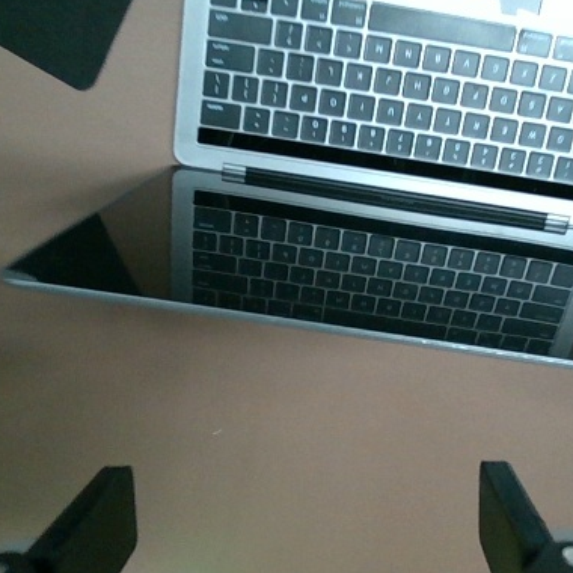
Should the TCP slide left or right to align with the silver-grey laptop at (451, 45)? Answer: right
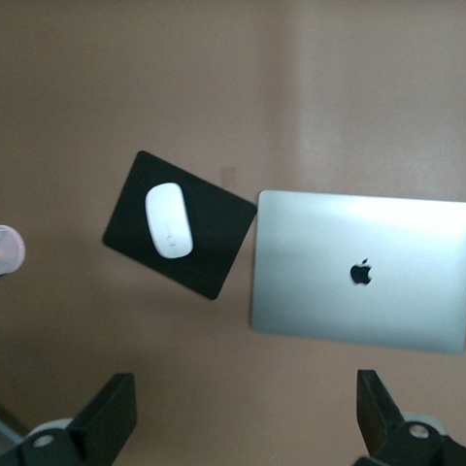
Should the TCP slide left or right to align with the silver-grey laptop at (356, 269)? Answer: right
